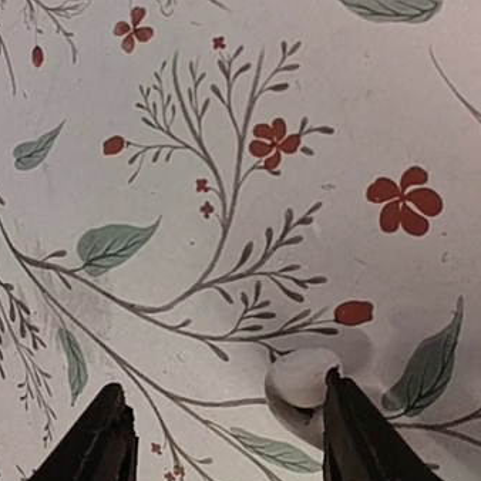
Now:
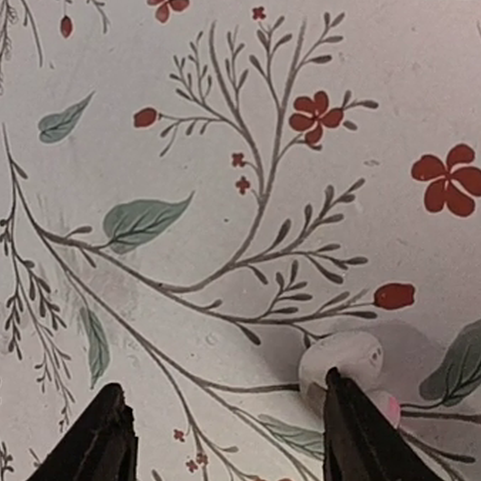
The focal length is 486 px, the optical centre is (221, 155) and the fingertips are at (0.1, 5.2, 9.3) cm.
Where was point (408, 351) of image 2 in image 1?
[369, 365]
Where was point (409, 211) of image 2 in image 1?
[365, 232]
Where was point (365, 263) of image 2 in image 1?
[324, 282]
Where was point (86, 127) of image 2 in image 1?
[58, 154]
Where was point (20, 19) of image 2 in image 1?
out of view
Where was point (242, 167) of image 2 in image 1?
[206, 192]
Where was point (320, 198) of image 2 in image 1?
[280, 221]
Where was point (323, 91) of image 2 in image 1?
[281, 118]
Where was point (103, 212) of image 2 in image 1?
[76, 237]
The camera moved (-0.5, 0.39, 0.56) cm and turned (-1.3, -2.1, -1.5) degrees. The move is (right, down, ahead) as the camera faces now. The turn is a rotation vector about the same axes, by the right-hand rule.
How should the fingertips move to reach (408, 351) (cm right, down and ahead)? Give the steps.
In image 1: (369, 365)
Lens distortion: too large to triangulate
Estimated depth ≈ 10.0 cm
Right of the camera ≈ 4.3 cm
Down from the camera ≈ 4.5 cm
From the fingertips = (right, down, depth) - fingertips = (4.3, 4.5, 10.0) - (0.1, 5.2, 9.3) = (4.2, -0.7, 0.7) cm
Between the fingers? maybe
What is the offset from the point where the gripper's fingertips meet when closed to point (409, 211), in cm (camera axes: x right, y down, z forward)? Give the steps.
In image 1: (365, 232)
Lens distortion: too large to triangulate
Estimated depth ≈ 10.4 cm
Right of the camera ≈ 4.3 cm
Down from the camera ≈ 1.3 cm
From the fingertips = (right, down, depth) - fingertips = (4.3, 1.3, 10.4) - (0.1, 5.2, 9.3) = (4.2, -3.9, 1.1) cm
Between the fingers? no
